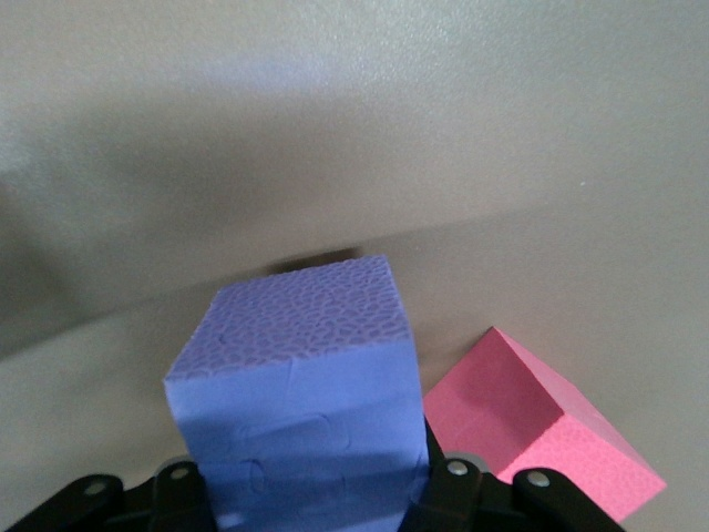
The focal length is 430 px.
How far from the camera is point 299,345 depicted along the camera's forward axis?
10.4 cm

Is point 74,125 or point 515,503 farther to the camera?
point 74,125

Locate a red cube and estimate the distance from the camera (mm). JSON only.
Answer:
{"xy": [536, 432], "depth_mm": 145}

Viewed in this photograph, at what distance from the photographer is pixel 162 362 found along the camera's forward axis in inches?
7.13

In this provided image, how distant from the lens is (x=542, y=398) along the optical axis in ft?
0.495

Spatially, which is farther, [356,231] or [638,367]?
[638,367]

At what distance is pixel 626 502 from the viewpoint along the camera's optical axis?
0.158m

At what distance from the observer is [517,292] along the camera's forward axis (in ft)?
0.611

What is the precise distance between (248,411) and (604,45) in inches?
6.62

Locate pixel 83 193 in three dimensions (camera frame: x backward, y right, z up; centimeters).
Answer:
(-15.2, -9.8, 2.7)

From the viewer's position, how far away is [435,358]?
0.640ft

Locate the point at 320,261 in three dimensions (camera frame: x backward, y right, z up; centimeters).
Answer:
(-17.1, -1.5, 0.3)

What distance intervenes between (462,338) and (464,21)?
12.6 cm

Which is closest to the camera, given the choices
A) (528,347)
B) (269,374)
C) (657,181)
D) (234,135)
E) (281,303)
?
(269,374)

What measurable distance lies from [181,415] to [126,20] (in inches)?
4.79

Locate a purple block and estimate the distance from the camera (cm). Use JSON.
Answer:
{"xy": [301, 399], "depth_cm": 10.1}

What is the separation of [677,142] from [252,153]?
0.165 m

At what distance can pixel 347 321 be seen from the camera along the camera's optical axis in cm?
11.1

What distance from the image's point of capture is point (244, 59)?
14.1 cm
